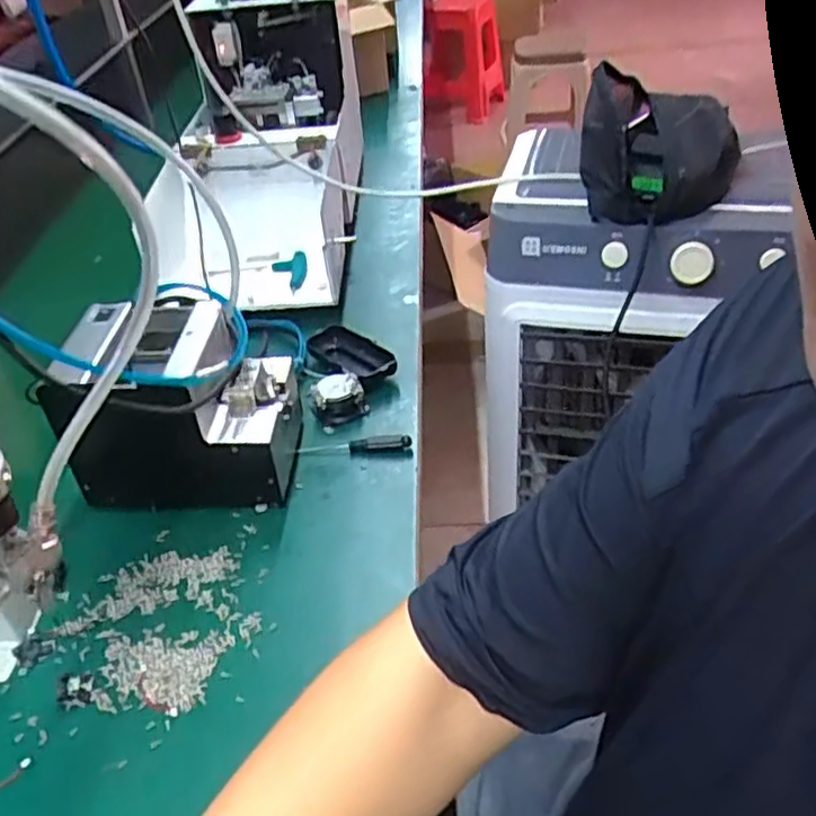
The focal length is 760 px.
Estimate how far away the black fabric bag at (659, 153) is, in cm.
79.5
